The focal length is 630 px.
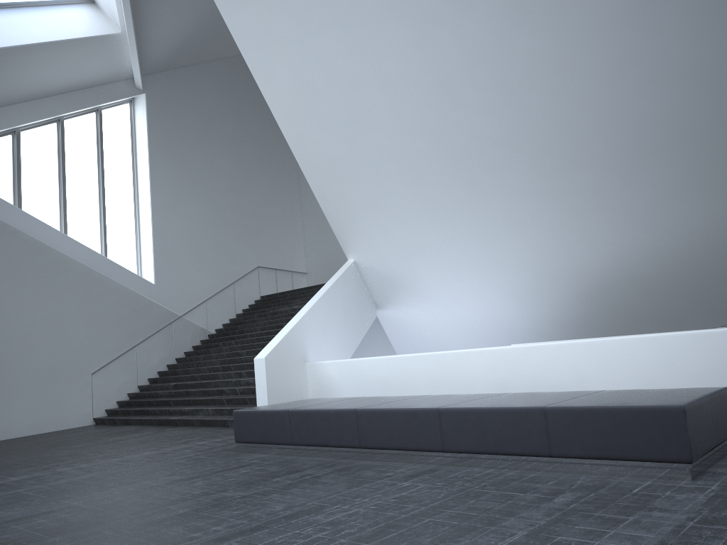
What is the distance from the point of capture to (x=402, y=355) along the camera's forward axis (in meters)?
11.5

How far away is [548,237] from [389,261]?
497 cm

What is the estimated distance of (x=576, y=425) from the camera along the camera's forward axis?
537cm

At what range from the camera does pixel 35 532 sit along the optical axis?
5.02 m

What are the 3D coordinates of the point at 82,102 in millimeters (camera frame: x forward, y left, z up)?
(16910, 7561, 4567)

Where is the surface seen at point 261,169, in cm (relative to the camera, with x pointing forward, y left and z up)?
(2422, 392, 397)

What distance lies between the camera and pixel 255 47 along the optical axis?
40.3 ft

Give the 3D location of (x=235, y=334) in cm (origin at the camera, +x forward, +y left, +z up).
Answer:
(1923, 391, -190)

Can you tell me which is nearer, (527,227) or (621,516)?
(621,516)

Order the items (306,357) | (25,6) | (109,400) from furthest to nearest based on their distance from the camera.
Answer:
(109,400), (25,6), (306,357)

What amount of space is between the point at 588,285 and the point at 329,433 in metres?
7.49

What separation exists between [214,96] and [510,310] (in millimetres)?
13361

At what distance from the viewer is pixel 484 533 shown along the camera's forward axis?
13.0 feet

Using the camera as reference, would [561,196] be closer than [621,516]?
No

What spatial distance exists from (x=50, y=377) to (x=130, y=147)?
7.50 m

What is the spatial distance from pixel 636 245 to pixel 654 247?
0.30 metres

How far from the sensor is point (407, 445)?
21.6 ft

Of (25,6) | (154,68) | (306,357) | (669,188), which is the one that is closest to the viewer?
(669,188)

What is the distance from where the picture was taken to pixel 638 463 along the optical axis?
503cm

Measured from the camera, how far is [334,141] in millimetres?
13356

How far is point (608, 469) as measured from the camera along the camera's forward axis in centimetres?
522

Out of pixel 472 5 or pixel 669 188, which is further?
pixel 669 188

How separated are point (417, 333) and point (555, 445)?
13.3m
